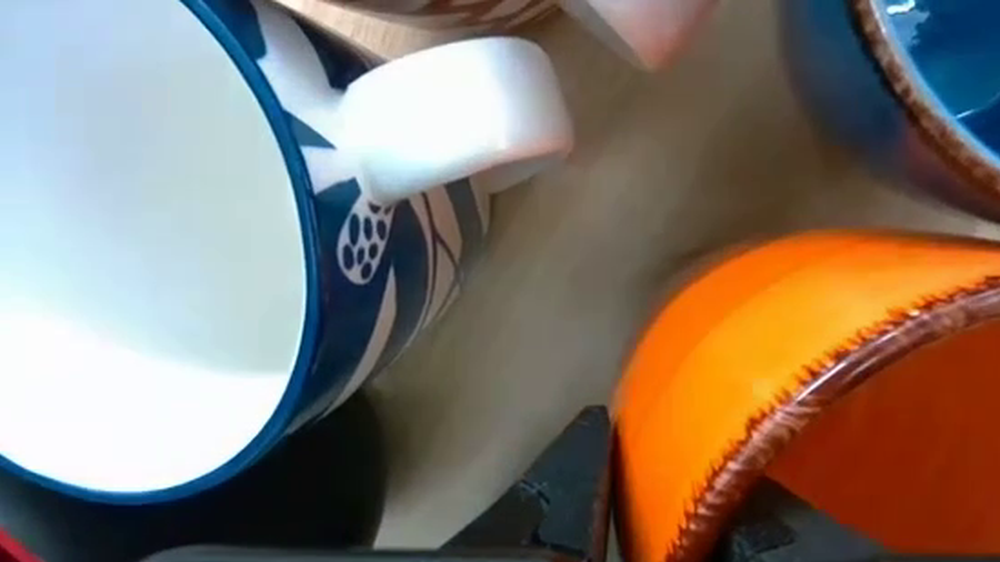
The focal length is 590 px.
### Relative to the white handle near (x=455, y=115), tell me if the blue mug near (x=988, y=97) is right or left in the image.
Right.

### Relative to where the blue mug is, is the white handle farther from the lens or closer to it?
Closer.

### With the gripper camera view in mind, would the white handle be narrower than 4 cm? Return a boolean.
True

